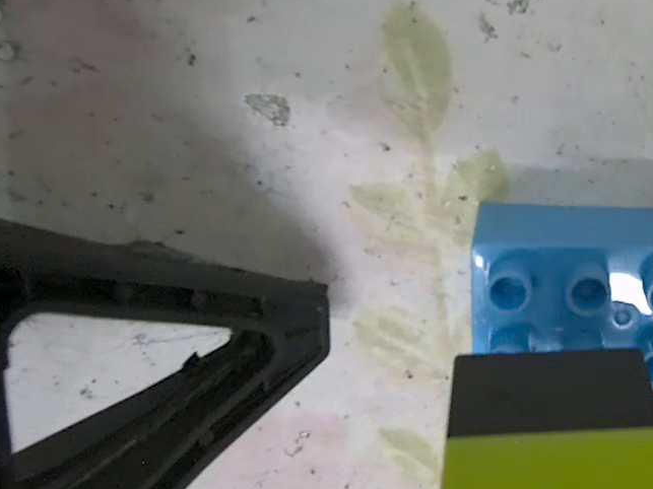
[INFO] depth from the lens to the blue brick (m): 0.130
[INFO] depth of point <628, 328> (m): 0.131
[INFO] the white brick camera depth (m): not in view
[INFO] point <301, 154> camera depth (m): 0.159
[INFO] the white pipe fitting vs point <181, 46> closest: not visible
